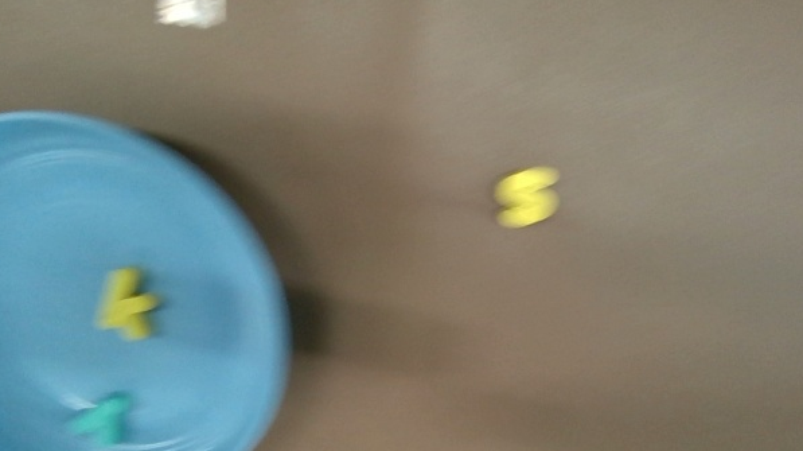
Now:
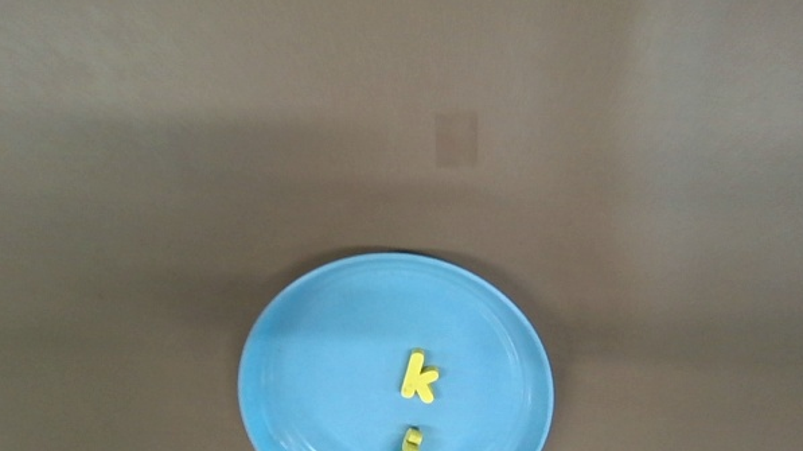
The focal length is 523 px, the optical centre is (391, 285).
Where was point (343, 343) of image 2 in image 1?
[22, 239]
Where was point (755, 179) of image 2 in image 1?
[561, 107]
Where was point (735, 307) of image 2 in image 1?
[525, 275]
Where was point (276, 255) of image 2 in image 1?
out of view
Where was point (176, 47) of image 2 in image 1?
out of view
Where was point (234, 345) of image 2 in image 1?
out of view
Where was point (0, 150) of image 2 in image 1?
out of view
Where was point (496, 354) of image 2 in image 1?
[218, 286]
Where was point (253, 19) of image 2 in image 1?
out of view
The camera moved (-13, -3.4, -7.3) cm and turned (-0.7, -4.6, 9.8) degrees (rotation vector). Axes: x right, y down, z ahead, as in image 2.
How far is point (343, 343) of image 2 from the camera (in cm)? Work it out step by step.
Same point in image 1: (22, 239)
Lens distortion: small
With the camera's turn undone = (22, 239) rotated by (0.7, 4.6, -9.8) degrees = (79, 292)
Parallax in x = 79 - 343 = -264 px
Pixels from centre = 79 - 391 = -312 px
Depth = (focal length · move right - pixels from centre · move ahead) / parallax = (523 · (-13) - (-312) · (-7.3)) / (-264) = (-6799 - 2277.6) / (-264) = -9076.6 / (-264) = 34.4 cm
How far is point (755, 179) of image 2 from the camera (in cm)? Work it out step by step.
Same point in image 1: (561, 107)
Lens distortion: small
With the camera's turn undone = (561, 107) rotated by (0.7, 4.6, -9.8) degrees = (575, 64)
Parallax in x = 575 - 755 = -180 px
Pixels from centre = 575 - 391 = 184 px
Depth = (focal length · move right - pixels from centre · move ahead) / parallax = (523 · (-13) - 184 · (-7.3)) / (-180) = (-6799 - (-1343.2)) / (-180) = -5455.8 / (-180) = 30.3 cm
